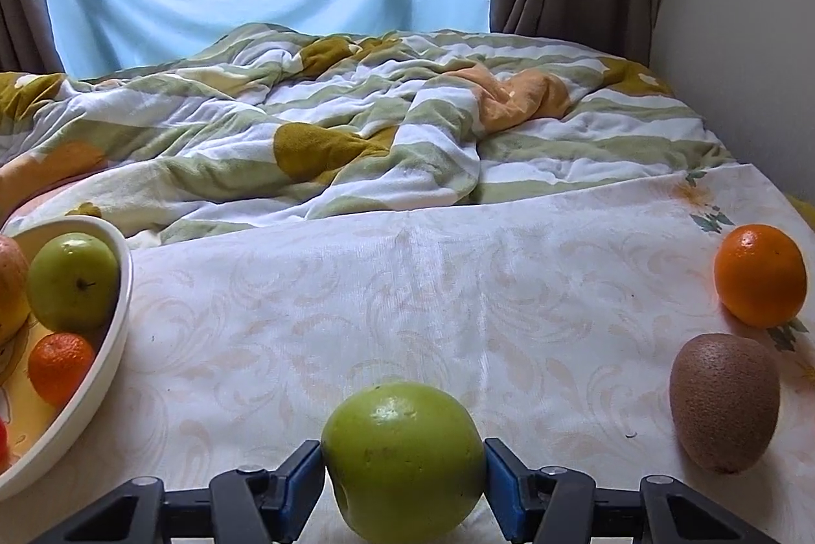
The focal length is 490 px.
Operator: If a sonar at the camera pinged, whose echo would come back first, the large green fruit at 404,456 or the apple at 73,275? Format: JSON
Robot: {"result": "the large green fruit"}
Operator: Would the camera flash's light be stronger by the time it reached the apple than at the large green fruit at 404,456? Format: JSON
Robot: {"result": "no"}
Operator: If this picture were rotated 90 degrees counterclockwise, which of the apple or the large green fruit at 404,456 would be further left? Format: JSON
Robot: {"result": "the apple"}
Operator: If the apple's image x-coordinate (increasing rightward) were mistakenly reported using the large green fruit at 404,456's, would the value be too small or too large? Format: JSON
Robot: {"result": "too large"}
Operator: Cropping in from just one edge, from which edge, bottom or top, would the apple survive longer than the large green fruit at 404,456? Format: JSON
Robot: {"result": "bottom"}
Operator: Would pushing the large green fruit at 404,456 to the right, as seen from the camera, move it toward the apple? Format: JSON
Robot: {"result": "no"}
